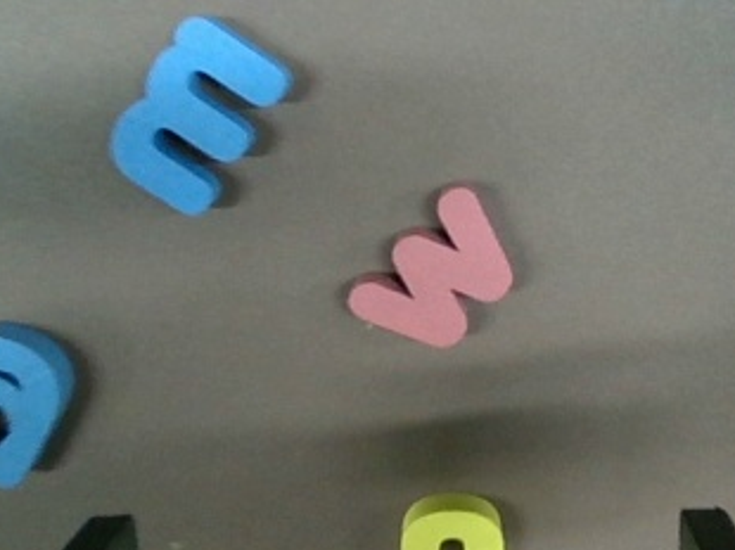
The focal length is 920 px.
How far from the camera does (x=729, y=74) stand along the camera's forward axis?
0.184 m

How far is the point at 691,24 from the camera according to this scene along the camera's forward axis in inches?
7.17

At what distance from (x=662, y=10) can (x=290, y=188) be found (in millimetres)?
87

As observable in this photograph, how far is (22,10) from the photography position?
19.2 centimetres

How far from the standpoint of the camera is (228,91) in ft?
0.634

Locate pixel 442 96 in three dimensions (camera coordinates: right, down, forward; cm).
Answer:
(1.6, -3.8, 19.1)

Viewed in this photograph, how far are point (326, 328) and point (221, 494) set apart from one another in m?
0.048

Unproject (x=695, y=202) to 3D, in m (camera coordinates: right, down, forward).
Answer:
(0.071, -0.016, 0.193)

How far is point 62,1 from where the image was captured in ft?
0.627

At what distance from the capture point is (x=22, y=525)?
228mm

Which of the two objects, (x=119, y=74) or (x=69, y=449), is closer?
(x=119, y=74)

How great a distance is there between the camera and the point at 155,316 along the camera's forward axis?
21.0cm

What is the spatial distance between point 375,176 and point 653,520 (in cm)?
10.5

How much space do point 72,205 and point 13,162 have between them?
0.015 metres

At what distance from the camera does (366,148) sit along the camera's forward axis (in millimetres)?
195

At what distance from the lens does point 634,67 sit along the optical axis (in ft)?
0.609

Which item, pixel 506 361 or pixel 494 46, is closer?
pixel 494 46

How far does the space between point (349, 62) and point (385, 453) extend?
0.089 metres

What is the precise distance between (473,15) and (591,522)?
0.121m

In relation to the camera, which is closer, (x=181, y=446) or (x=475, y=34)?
(x=475, y=34)

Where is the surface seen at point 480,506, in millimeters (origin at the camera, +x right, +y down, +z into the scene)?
(26, 53, 214)
